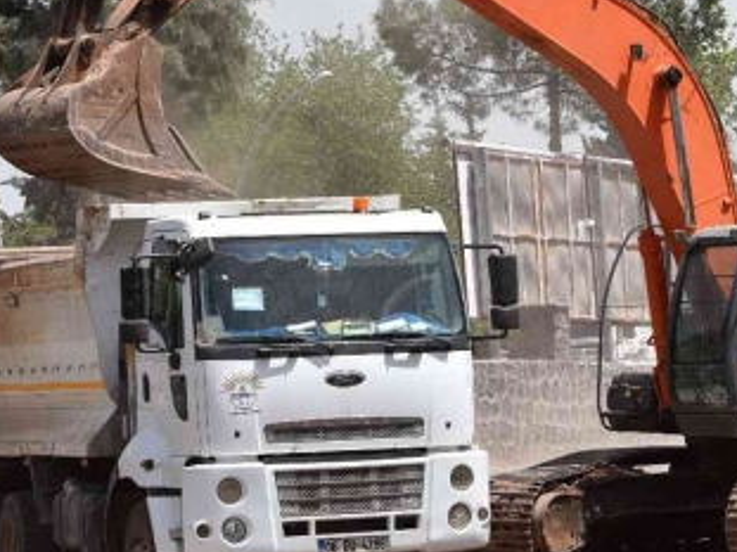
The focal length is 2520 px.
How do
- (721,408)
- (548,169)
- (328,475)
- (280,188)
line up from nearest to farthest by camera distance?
(328,475) → (721,408) → (548,169) → (280,188)

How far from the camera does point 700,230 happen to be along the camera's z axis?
19618 mm

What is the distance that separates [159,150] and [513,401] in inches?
541

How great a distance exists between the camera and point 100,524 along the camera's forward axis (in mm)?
15838

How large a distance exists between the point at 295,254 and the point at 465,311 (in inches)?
43.4

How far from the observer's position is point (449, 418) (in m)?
14.9

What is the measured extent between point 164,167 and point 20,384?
211 cm

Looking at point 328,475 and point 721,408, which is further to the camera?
point 721,408

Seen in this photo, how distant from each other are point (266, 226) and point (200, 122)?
5121 cm

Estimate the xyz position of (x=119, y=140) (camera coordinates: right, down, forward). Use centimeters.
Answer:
(-161, -87, 1625)

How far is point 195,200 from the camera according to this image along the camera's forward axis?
16622 millimetres

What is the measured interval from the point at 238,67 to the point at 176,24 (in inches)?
116

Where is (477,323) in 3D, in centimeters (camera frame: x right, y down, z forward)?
(157, 68, 3633)

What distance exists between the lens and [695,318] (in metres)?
19.3

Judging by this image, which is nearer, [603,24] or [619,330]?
[603,24]

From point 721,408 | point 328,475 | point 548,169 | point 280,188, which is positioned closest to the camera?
point 328,475

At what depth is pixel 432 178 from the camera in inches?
3012

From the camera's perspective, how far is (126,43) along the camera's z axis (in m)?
16.6

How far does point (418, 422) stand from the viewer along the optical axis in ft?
48.7

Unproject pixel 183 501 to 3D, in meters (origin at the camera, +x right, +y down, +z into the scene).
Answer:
(-1.07, 1.30, 14.59)

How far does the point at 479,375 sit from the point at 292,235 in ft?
47.1

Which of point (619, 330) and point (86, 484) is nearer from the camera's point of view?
point (86, 484)

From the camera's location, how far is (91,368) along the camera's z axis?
633 inches
